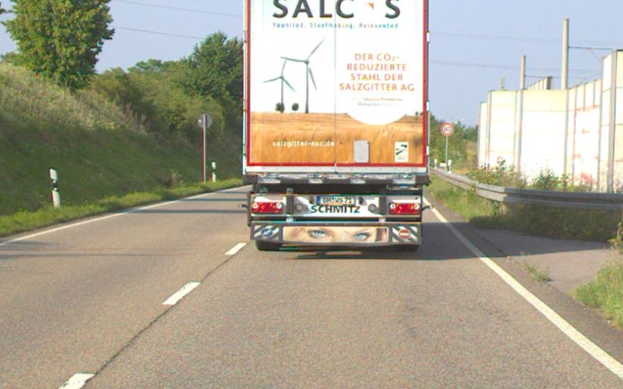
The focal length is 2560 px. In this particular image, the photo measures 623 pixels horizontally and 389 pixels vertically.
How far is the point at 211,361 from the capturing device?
715 inches

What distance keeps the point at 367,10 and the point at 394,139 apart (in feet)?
5.78

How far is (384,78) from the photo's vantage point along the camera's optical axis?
34032mm

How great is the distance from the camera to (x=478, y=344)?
65.0ft

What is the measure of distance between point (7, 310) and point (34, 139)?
2090 inches

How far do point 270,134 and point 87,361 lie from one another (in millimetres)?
15932

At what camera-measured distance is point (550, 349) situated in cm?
1942

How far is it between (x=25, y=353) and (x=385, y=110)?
15887mm

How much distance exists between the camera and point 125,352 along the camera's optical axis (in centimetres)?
1877

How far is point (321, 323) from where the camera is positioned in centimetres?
2199

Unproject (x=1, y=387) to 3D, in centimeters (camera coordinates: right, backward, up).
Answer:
(-192, -1594, -119)

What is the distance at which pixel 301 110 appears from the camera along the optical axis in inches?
1338

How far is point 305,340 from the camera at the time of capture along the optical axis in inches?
793

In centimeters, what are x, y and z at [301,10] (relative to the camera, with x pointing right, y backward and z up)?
(-14, -3401, 243)

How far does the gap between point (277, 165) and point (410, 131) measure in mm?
1841

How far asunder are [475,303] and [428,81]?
30.1 ft

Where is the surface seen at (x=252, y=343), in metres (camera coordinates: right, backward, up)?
(-0.46, -19.78, -1.14)

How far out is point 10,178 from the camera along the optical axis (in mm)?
63939
